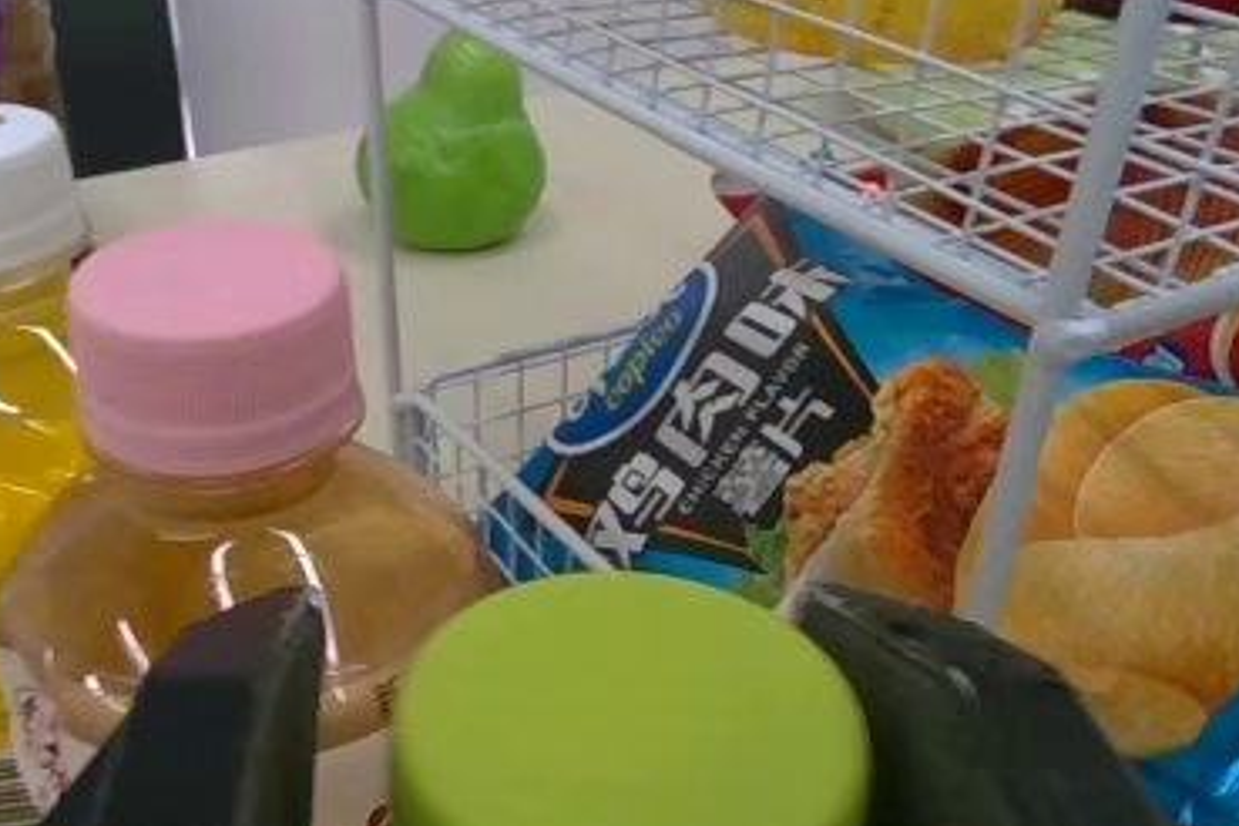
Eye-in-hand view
**Question:** If the gripper were directly over the green pear-shaped toy but should be over the pink cap located at (213, 324), which way should it shift to correct the error, right or left?
**Answer:** left

**Question:** If they were exactly equal in size, which would fill more of the frame: the green pear-shaped toy or the pink cap located at (213, 324)?
**Answer:** the pink cap

**Question:** If the pink cap located at (213, 324) and the green pear-shaped toy traded places in a tray, with the pink cap located at (213, 324) moving to where the green pear-shaped toy is, which way in the image would the pink cap located at (213, 324) move, left or right?
**Answer:** right

**Question:** If both were the same real size, which would look bigger in the photo: the pink cap located at (213, 324) or the green pear-shaped toy?
**Answer:** the pink cap

